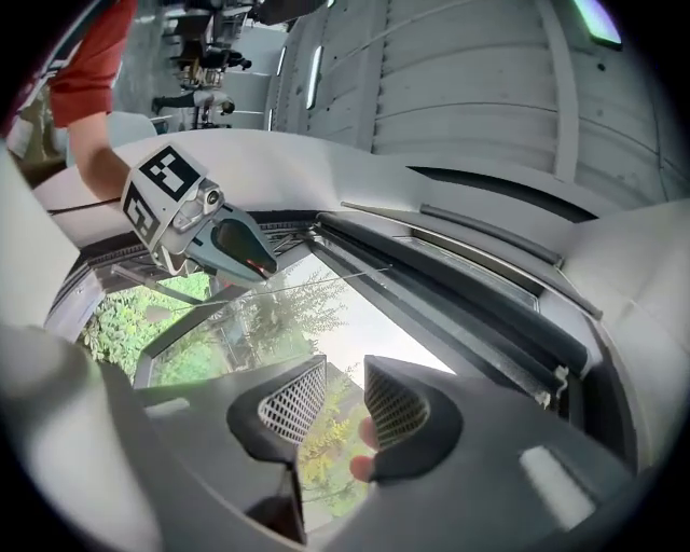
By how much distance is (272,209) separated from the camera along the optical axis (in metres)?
0.451

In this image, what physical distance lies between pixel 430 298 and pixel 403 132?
1598 mm

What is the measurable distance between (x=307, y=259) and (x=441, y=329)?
425mm

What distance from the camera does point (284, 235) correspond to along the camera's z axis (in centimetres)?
48.2

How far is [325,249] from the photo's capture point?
0.470m

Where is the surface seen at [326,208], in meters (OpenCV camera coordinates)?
(-0.067, -0.245, 0.548)

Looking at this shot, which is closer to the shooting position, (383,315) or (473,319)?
(473,319)

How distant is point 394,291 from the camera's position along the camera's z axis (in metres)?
0.285

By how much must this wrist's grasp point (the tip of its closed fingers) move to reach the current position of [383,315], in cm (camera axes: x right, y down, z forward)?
(8.2, 2.0, 20.2)

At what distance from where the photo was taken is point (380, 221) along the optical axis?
72.7 cm

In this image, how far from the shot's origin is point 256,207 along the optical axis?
420mm

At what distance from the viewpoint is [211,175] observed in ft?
1.011

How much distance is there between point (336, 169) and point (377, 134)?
4.599 feet

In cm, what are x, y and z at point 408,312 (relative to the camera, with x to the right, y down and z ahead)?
(10.8, 5.9, 26.5)

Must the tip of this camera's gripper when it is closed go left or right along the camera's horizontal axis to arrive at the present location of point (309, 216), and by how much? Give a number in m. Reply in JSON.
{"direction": "left", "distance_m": 0.111}

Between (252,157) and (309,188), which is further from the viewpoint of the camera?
(309,188)

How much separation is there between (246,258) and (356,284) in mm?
236

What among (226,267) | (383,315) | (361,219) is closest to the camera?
(226,267)

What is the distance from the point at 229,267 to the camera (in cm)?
15.4

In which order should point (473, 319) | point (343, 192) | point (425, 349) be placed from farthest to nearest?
point (343, 192)
point (425, 349)
point (473, 319)

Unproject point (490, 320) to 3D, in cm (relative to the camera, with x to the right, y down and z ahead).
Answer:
(19.0, 5.6, 16.8)

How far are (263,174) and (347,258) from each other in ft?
1.109

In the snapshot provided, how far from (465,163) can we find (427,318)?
0.997m

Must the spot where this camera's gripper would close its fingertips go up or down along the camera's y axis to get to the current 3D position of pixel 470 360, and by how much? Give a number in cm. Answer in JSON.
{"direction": "down", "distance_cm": 6.3}

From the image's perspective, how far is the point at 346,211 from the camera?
602 millimetres

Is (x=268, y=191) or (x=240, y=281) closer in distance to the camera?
(x=240, y=281)

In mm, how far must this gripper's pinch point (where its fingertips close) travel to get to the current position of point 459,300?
194
